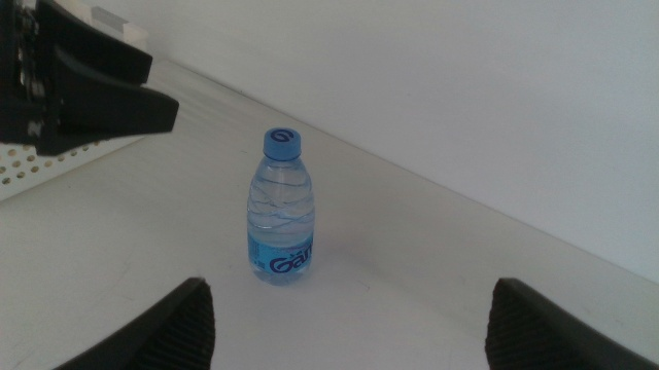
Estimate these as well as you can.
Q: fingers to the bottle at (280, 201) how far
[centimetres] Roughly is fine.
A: 30 centimetres from the fingertips.
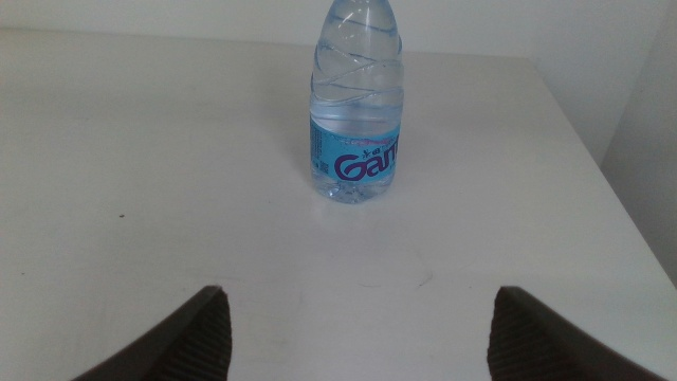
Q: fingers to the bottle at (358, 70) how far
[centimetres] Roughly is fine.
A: 21 centimetres from the fingertips.
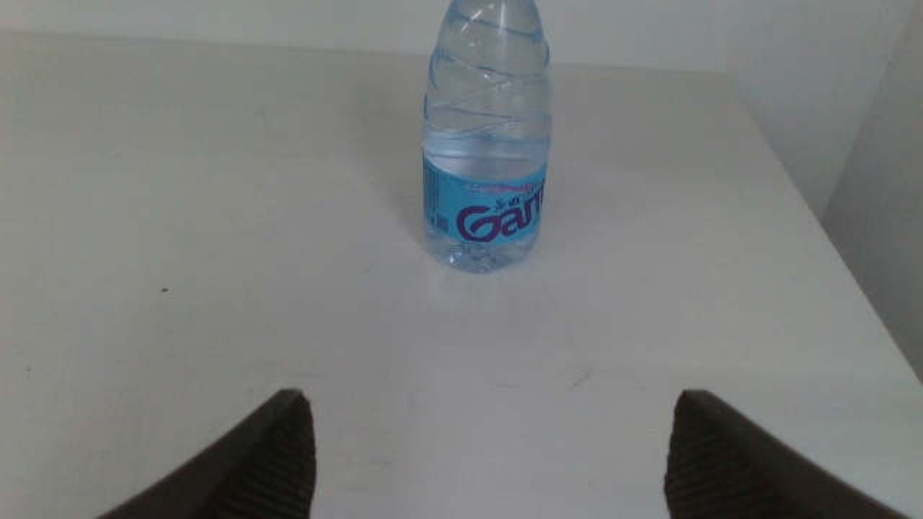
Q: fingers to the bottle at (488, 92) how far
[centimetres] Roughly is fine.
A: 21 centimetres from the fingertips.
